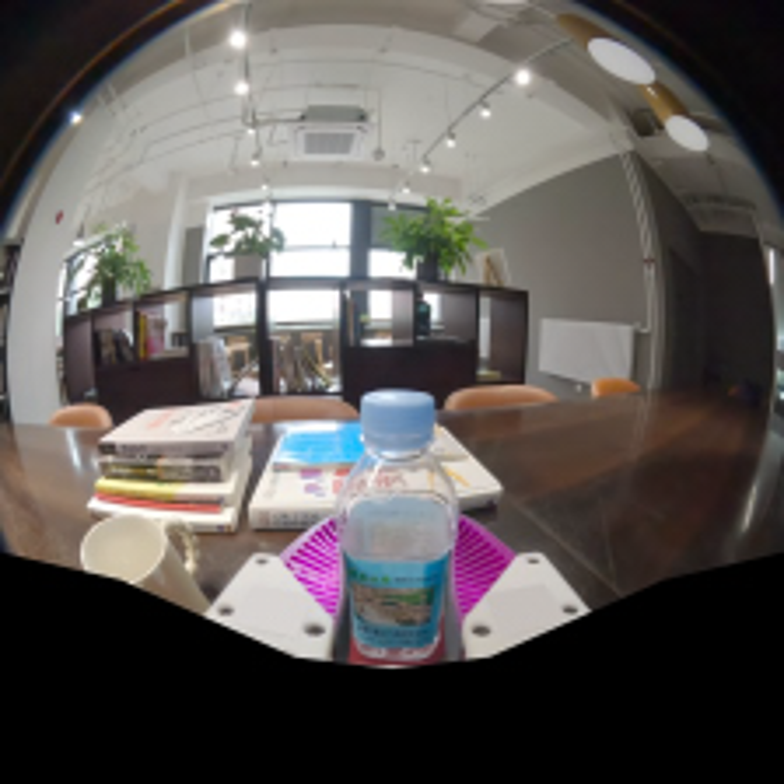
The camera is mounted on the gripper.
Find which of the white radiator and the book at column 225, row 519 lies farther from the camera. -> the white radiator
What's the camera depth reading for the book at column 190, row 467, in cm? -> 29.7 centimetres
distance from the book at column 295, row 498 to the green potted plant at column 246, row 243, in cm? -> 161.9 centimetres
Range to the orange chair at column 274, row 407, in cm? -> 70.4 centimetres
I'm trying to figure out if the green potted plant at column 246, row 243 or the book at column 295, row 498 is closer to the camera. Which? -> the book
